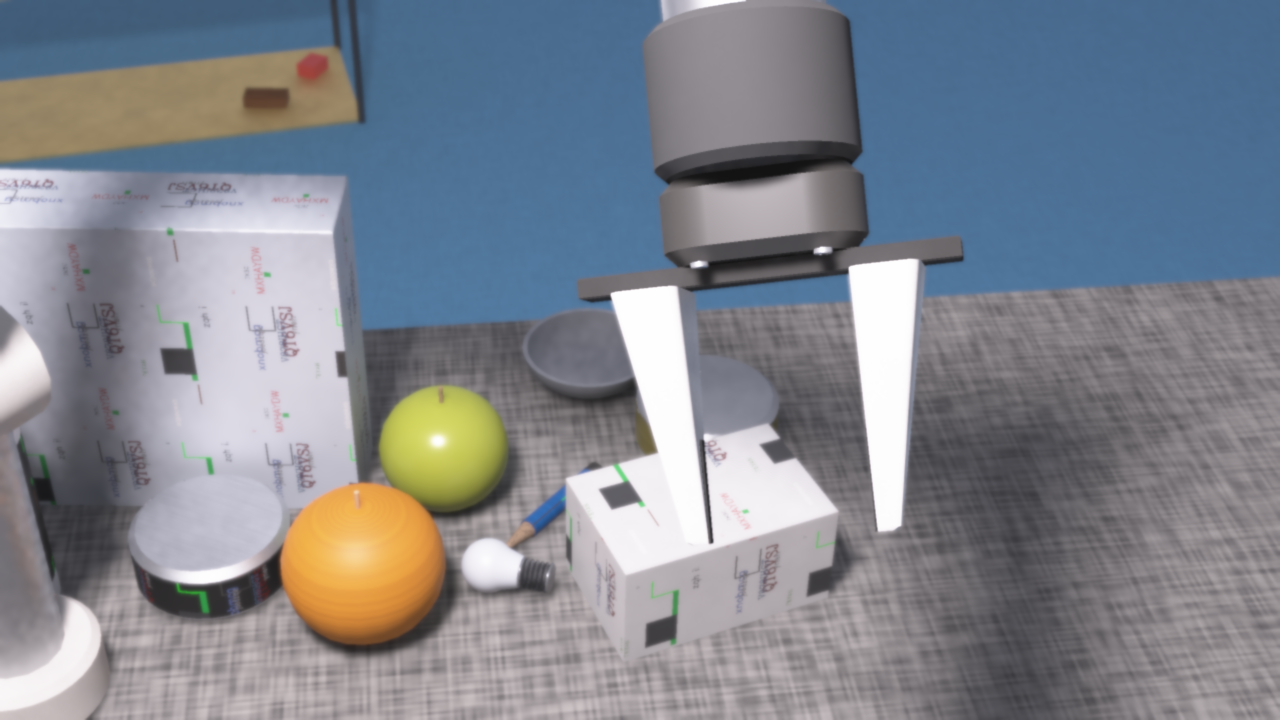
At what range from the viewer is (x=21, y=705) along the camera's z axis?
0.792 meters

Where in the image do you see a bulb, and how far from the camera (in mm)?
(504, 568), 888 mm

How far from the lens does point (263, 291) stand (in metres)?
0.863

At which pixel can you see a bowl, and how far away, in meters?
(580, 353), 1.073 meters

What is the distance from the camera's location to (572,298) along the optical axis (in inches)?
90.75

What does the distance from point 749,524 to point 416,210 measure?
169.3cm

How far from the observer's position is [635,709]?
0.841 meters

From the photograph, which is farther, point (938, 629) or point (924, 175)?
point (924, 175)

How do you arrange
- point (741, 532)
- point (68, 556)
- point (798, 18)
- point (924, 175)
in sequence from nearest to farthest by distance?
point (798, 18), point (741, 532), point (68, 556), point (924, 175)

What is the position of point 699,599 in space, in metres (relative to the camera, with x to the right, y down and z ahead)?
(0.031, 0.123, 0.862)

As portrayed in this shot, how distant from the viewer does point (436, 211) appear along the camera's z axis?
247.7cm

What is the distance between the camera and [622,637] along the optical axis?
85.7 cm

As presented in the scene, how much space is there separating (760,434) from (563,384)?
152 mm

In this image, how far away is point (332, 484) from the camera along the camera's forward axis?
943 millimetres

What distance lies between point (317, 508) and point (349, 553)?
0.036m

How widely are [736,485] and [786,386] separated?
0.186 metres

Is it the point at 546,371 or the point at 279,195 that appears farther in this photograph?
the point at 546,371

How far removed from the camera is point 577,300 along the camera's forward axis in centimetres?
230.1

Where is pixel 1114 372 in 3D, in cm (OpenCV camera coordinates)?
(30.6, 0.8, 107.7)
